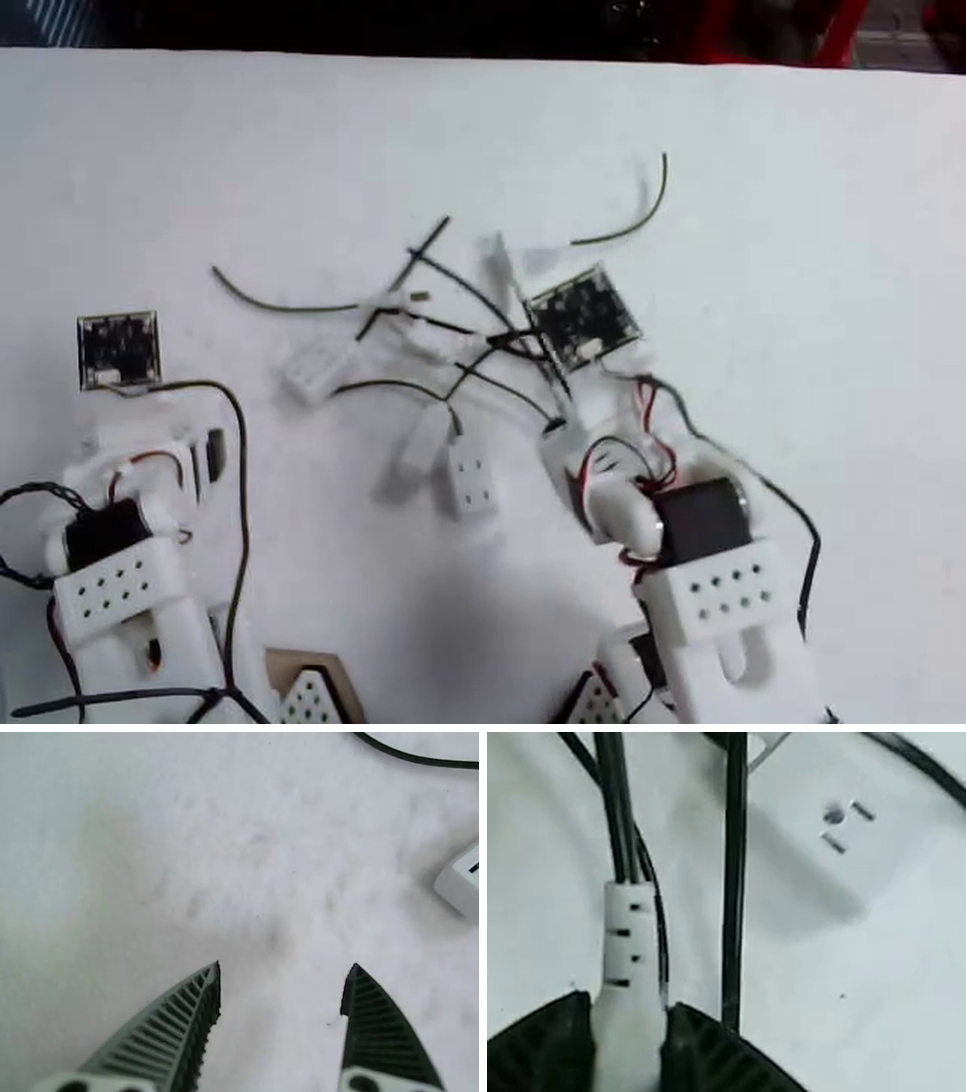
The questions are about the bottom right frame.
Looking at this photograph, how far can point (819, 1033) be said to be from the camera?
0.740 feet

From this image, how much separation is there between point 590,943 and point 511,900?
0.079 feet

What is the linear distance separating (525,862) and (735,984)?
6.5 cm

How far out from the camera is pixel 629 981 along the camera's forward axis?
12.9 cm

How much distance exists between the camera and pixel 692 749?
229mm

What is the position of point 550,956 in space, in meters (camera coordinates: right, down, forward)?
(-0.047, 0.012, 0.214)

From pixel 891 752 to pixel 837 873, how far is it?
0.05 m

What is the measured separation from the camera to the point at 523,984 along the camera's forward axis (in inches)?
8.33

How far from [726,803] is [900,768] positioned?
5.5 cm

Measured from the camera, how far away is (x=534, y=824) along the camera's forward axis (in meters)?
0.22

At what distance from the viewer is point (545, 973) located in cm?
21.3

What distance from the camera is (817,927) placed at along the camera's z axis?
0.23m

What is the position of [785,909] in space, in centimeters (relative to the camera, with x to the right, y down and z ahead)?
(1.6, -0.1, 22.8)

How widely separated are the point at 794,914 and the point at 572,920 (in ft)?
0.20

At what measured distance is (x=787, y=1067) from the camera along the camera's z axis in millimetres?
223

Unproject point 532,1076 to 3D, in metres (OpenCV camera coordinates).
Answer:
(-0.027, 0.023, 0.111)

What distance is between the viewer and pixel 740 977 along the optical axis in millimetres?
223
